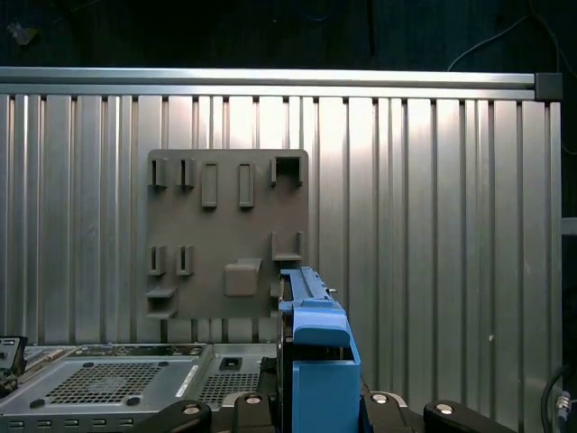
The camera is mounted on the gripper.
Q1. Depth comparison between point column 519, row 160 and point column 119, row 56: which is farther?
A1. point column 119, row 56

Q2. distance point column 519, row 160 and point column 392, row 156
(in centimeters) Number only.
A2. 18

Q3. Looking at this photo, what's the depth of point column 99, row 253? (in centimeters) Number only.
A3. 46

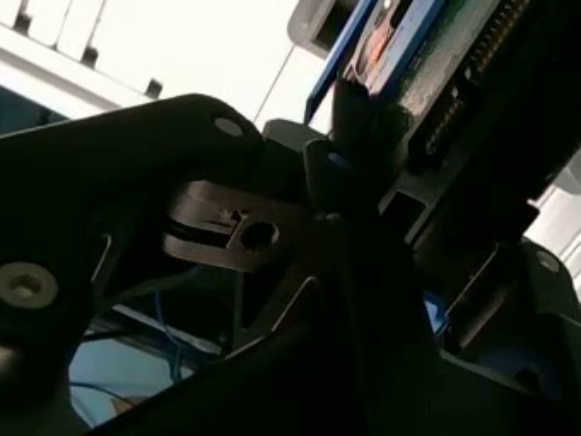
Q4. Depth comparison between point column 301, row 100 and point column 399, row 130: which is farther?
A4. point column 301, row 100

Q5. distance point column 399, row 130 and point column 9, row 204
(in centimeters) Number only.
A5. 8

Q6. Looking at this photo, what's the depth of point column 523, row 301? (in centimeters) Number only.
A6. 11

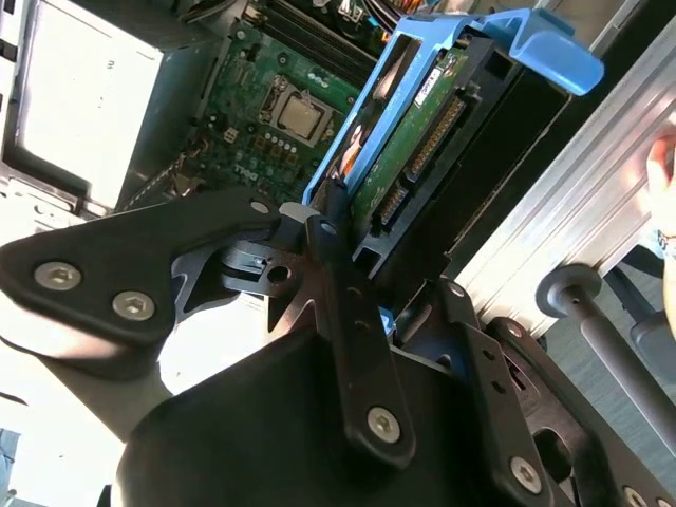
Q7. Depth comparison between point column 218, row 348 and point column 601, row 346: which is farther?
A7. point column 218, row 348

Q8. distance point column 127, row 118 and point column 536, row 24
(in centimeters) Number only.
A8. 28

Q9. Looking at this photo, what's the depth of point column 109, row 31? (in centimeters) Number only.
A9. 26

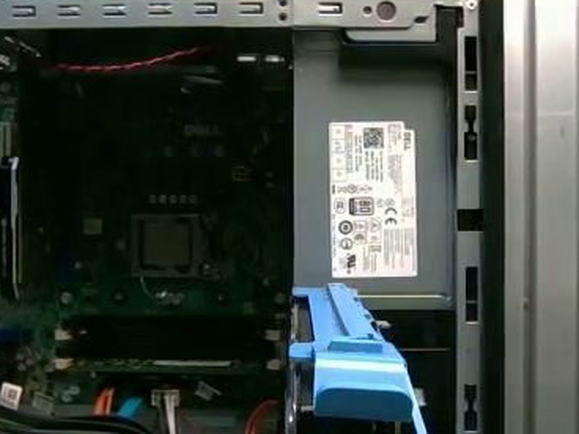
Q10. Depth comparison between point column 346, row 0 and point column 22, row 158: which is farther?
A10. point column 22, row 158

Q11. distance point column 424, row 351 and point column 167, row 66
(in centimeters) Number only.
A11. 19

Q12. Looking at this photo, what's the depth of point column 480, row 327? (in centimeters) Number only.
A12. 30

